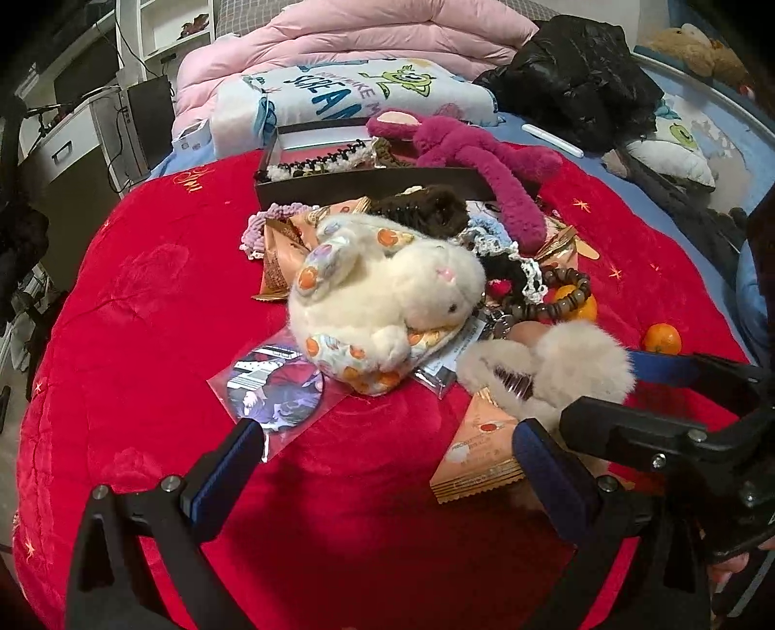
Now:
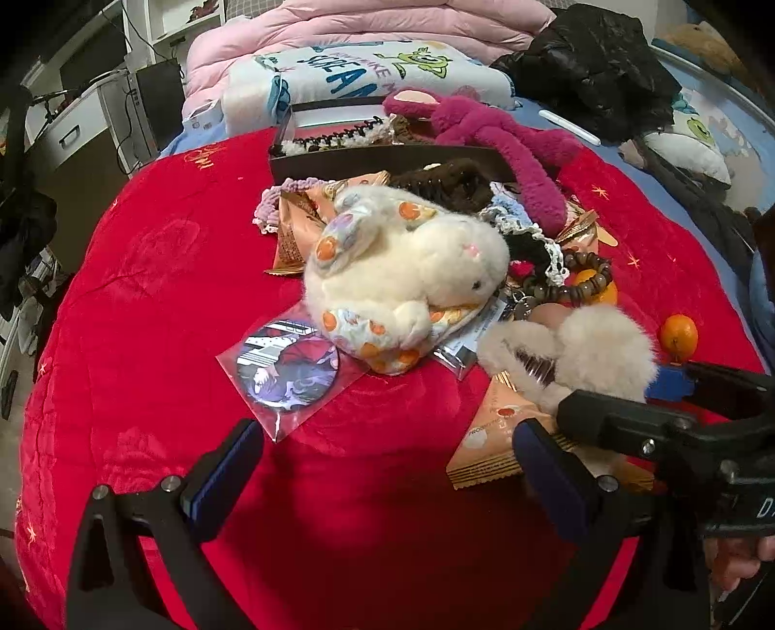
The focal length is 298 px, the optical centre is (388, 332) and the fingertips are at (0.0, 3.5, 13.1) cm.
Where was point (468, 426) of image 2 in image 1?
[450, 441]
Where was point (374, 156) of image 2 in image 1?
[357, 178]
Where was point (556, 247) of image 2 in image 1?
[533, 265]
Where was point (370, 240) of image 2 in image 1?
[350, 268]
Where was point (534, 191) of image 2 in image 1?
[514, 210]
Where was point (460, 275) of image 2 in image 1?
[436, 300]
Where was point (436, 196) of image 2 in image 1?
[414, 222]
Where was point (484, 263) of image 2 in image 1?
[458, 287]
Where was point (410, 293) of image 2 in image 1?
[389, 318]
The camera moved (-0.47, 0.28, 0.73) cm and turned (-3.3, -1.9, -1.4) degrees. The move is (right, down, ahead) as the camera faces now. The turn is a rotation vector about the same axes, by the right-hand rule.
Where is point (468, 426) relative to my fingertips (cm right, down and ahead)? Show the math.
Same point in image 1: (450, 441)
Lens distortion: too large to triangulate
Depth ≈ 13.7 cm
Right of the camera ≈ 3.9 cm
Down from the camera ≈ 4.6 cm
From the fingertips = (right, down, depth) - fingertips = (3.9, 4.6, 13.7) - (0.0, 3.5, 13.1) = (3.9, 1.1, 0.6) cm
Would the fingertips close on that exact spot? maybe
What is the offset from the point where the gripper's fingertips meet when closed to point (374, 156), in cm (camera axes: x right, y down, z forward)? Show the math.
Same point in image 1: (357, 178)
Lens distortion: too large to triangulate
Depth ≈ 23.3 cm
Right of the camera ≈ -1.3 cm
Down from the camera ≈ -15.8 cm
From the fingertips = (right, down, depth) - fingertips = (-1.3, -15.8, 23.3) - (0.0, 3.5, 13.1) = (-1.3, -19.3, 10.2) cm
Would the fingertips close on that exact spot? no
